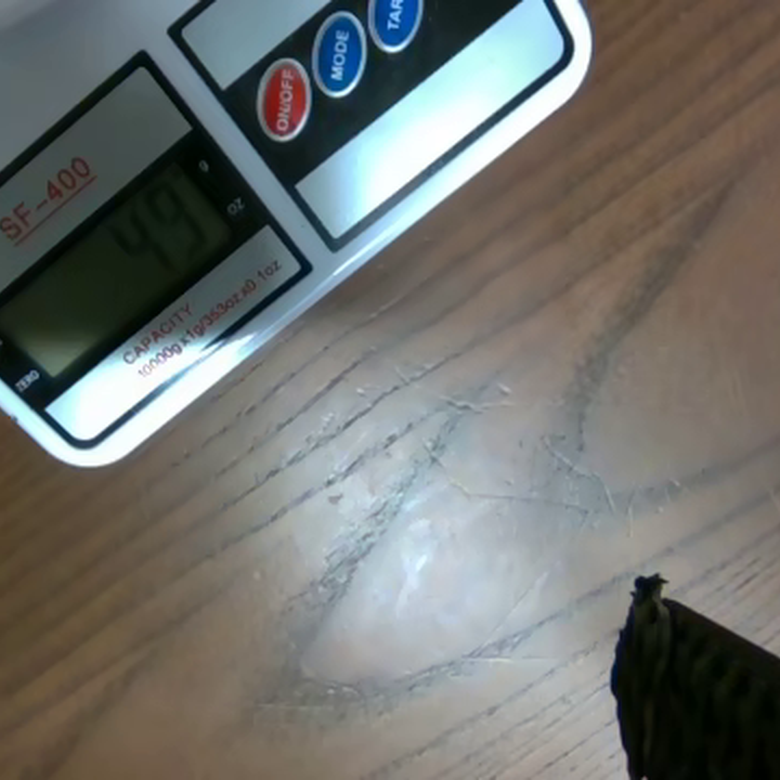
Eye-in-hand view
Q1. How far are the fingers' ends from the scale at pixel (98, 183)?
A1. About 98 mm straight-line.

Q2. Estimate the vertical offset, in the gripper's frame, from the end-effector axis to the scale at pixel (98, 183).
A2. Move the gripper 47 mm up.

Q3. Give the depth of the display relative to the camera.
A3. It's about 149 mm away.

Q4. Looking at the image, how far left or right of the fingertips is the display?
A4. Approximately 29 mm to the left.

